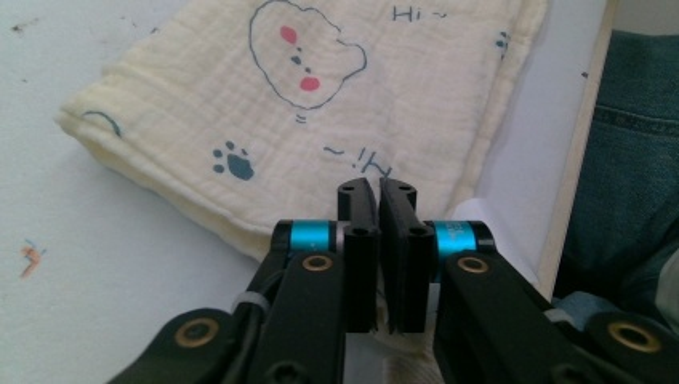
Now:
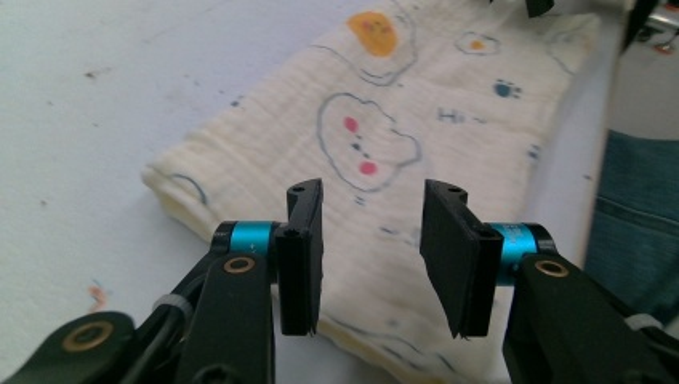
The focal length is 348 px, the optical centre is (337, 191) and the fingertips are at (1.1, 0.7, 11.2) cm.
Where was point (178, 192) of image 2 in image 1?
[93, 131]
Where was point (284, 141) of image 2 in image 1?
[209, 56]
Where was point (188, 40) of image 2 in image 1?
out of view
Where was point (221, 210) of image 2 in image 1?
[139, 138]
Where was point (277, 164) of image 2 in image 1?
[203, 81]
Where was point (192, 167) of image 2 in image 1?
[104, 100]
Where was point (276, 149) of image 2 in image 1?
[200, 65]
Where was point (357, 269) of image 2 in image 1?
[300, 193]
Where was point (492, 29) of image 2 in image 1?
out of view
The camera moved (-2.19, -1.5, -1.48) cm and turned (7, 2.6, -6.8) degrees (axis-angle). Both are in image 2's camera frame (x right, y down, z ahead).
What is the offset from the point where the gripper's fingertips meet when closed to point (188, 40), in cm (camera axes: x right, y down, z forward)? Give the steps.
In image 1: out of view, so can't triangulate
Depth by eye ~ 22.8 cm
Right of the camera ~ -9.9 cm
Down from the camera ~ -10.0 cm
From the fingertips = (right, down, depth) - fingertips = (-9.9, -10.0, 22.8) - (1.1, 0.7, 11.2) = (-11.0, -10.7, 11.6) cm
Between the fingers? no
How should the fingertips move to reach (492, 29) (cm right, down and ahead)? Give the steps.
In image 1: out of view, so can't triangulate
Depth by eye ~ 26.3 cm
Right of the camera ~ 11.8 cm
Down from the camera ~ -12.4 cm
From the fingertips = (right, down, depth) - fingertips = (11.8, -12.4, 26.3) - (1.1, 0.7, 11.2) = (10.7, -13.1, 15.1) cm
Between the fingers? no
